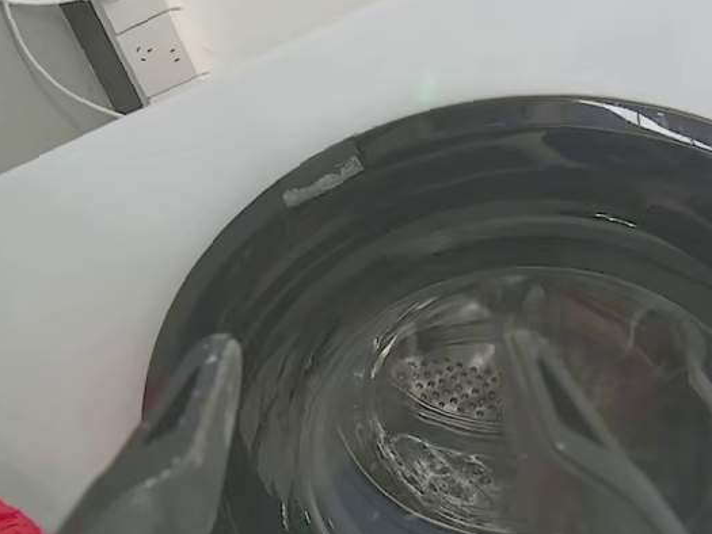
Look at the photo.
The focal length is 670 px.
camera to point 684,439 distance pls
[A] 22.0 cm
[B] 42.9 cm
[B]

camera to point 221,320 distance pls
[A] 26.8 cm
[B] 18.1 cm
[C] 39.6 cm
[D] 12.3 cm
[C]

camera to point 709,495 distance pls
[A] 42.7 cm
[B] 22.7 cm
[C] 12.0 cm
[A]

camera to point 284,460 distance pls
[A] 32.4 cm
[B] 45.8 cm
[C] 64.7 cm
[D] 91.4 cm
[B]

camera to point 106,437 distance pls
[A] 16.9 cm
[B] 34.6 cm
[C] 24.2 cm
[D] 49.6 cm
[D]

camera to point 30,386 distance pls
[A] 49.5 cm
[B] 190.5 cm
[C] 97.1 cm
[A]

